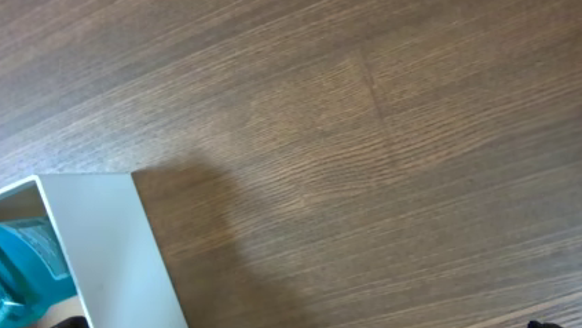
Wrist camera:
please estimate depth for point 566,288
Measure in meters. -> Roughly 0.302 m from the viewpoint.
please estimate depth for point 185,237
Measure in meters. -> Roughly 0.365 m from the viewpoint.
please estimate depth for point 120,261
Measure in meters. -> Roughly 0.317 m from the viewpoint.
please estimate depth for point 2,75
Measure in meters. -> Roughly 0.402 m from the viewpoint.
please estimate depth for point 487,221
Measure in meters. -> Roughly 0.315 m from the viewpoint.
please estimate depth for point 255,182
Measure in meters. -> Roughly 0.353 m from the viewpoint.
